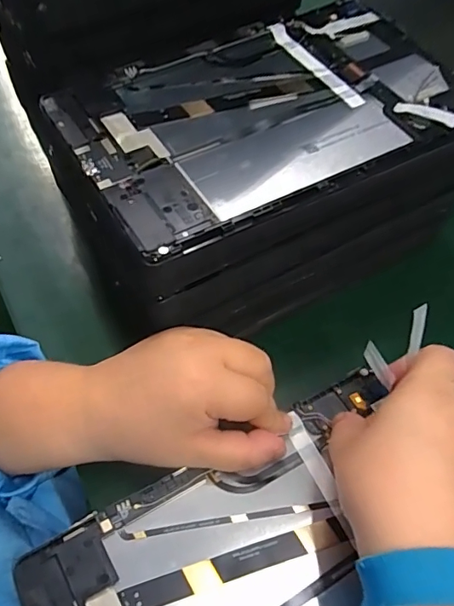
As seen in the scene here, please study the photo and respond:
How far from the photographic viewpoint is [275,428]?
252mm

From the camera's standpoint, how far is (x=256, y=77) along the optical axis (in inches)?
13.19

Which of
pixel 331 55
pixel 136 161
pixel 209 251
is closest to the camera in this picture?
pixel 209 251

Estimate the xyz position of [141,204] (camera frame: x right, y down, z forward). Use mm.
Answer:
(-46, -46, 257)

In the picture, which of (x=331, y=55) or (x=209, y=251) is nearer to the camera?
(x=209, y=251)

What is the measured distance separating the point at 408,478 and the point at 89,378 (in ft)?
0.553

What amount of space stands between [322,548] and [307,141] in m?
0.227

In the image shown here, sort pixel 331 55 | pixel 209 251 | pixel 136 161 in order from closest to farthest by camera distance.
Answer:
pixel 209 251 → pixel 136 161 → pixel 331 55

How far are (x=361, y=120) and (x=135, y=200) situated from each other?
148mm

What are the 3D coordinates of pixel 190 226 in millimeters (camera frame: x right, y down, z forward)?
(-20, -34, 248)

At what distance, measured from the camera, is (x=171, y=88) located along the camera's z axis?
325mm

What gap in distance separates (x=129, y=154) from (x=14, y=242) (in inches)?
6.57

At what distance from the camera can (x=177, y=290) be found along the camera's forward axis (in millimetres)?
260

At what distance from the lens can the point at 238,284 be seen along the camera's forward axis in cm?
28.8

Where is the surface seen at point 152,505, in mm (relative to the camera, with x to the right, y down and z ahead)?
(-41, 110, 237)

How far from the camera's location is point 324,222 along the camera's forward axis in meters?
0.296

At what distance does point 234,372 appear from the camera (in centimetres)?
23.4

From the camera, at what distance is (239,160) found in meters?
0.286

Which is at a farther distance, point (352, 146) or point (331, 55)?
point (331, 55)

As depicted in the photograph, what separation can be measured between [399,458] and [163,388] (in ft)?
0.361

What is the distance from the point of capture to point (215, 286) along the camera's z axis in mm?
277

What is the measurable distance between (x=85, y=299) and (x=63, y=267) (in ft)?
0.112
